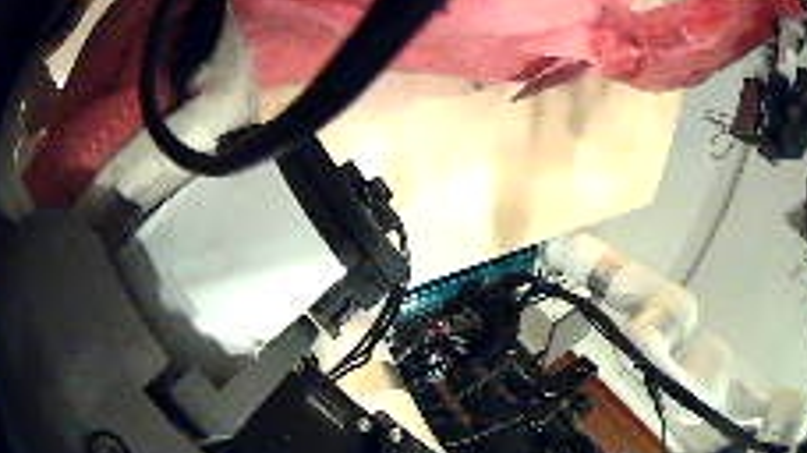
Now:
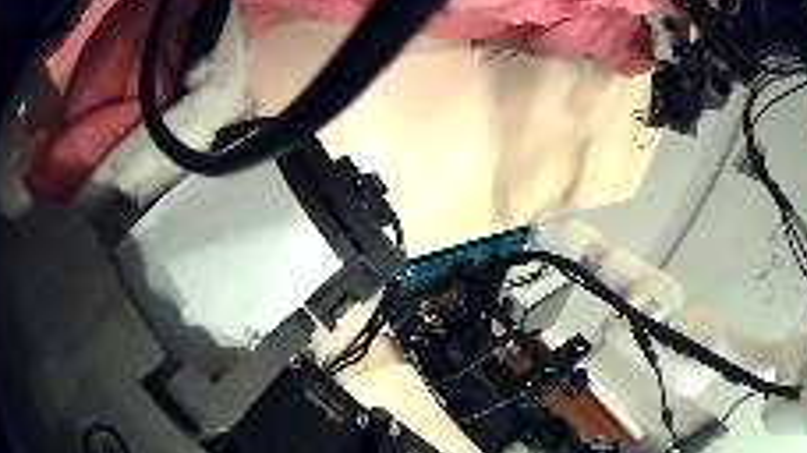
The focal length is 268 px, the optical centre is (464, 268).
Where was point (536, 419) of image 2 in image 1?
[557, 436]
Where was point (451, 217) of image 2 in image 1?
[443, 245]
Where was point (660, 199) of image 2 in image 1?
[685, 203]
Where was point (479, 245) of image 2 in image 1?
[488, 267]
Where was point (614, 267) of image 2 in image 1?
[626, 283]
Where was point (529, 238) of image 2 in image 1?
[539, 258]
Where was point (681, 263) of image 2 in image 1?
[712, 269]
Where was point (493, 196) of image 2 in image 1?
[487, 221]
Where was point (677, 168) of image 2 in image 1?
[700, 168]
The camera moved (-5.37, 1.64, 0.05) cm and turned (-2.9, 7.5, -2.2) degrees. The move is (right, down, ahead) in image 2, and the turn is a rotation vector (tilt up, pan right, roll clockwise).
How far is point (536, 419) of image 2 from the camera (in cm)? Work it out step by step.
In image 1: (557, 436)
Lens distortion: too large to triangulate
Depth ≈ 69.0 cm
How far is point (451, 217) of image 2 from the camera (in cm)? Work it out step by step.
In image 1: (443, 245)
Lens distortion: small
With the camera's turn undone = (443, 245) rotated by (2.9, -7.5, 2.2) degrees = (408, 229)
Shift in x = 408 − 451 = -43 px
Pixels from centre = 408 − 464 = -56 px
Depth = (focal length × move right − pixels from centre × move ahead) ÷ shift = (268 × (-5.37) − (-56) × 0.05) ÷ (-43) = (-1439.16 − (-2.8)) ÷ (-43) = -1436.36 ÷ (-43) = 33.4 cm
